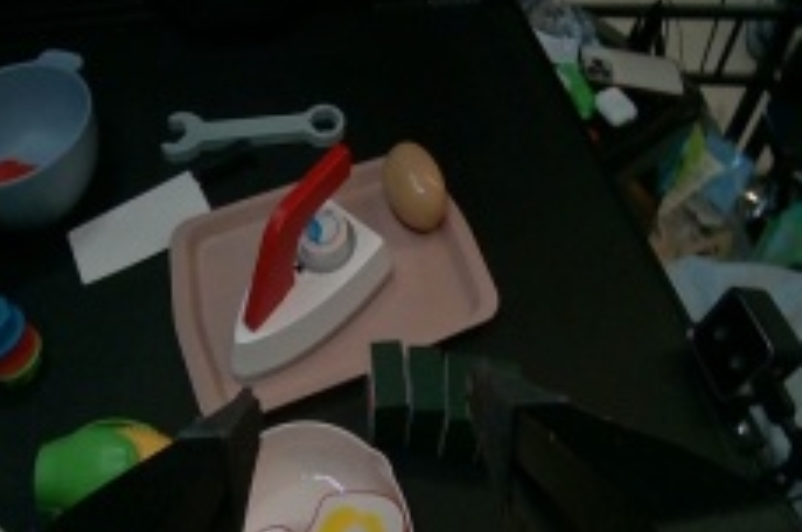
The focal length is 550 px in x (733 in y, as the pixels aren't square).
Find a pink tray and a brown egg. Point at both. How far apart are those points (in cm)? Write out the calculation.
Pink tray: at (432, 288), depth: about 40.0 cm
Brown egg: at (415, 190), depth: about 41.1 cm
Offset in the image plane: about 5.7 cm
Depth offset = 41.1 - 40.0 = 1.1 cm
Straight-line distance = sqrt(offset in the image plane^2 + depth offset^2) = sqrt(5.7^2 + 1.1^2) = 5.8 cm
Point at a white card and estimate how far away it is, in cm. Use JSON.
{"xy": [145, 225], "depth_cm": 42.9}
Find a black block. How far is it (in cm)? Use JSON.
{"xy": [432, 400], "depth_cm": 31.3}
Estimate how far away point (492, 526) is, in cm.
31.8
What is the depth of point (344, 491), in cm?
30.5
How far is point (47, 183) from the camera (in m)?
0.394
